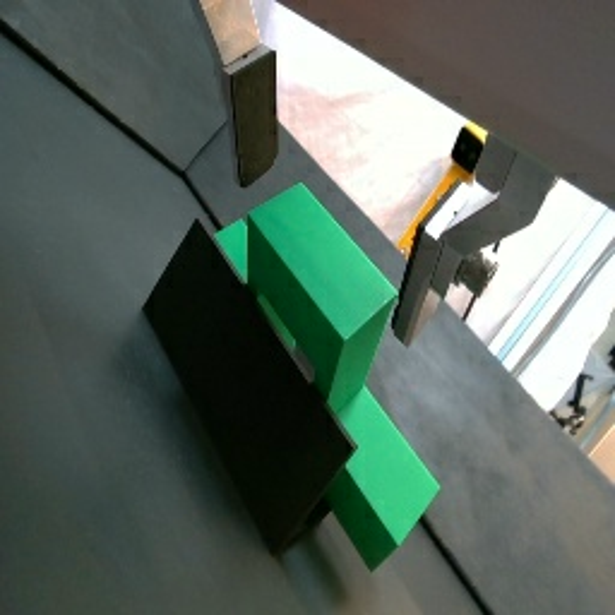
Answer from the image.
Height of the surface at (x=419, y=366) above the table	7.8 centimeters
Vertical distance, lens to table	8.7 centimeters
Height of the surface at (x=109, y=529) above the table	0.0 centimeters
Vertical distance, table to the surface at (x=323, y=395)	4.9 centimeters
